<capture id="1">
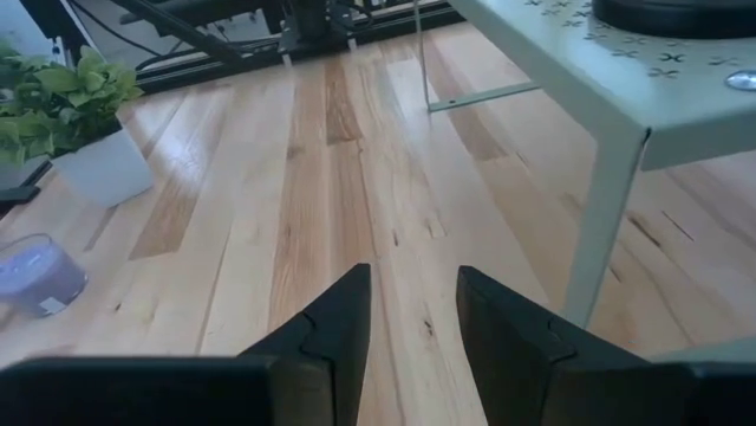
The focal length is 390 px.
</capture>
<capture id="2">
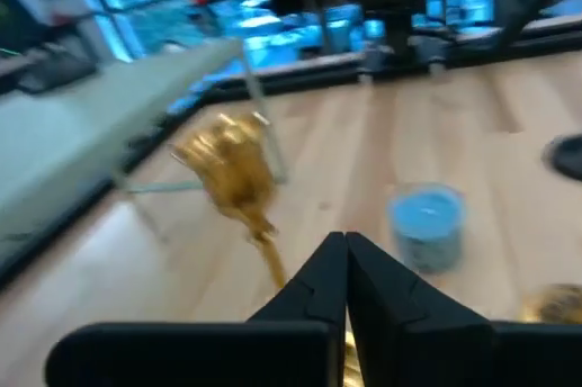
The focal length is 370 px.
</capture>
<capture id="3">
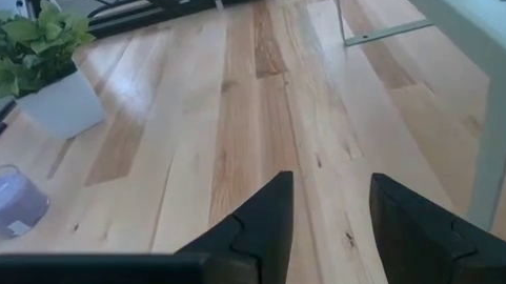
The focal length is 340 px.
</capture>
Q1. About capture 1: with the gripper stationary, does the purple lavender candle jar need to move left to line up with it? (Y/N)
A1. N

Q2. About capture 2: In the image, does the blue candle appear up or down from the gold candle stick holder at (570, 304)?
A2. up

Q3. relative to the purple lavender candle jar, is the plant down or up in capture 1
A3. up

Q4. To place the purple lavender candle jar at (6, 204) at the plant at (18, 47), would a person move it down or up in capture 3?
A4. up

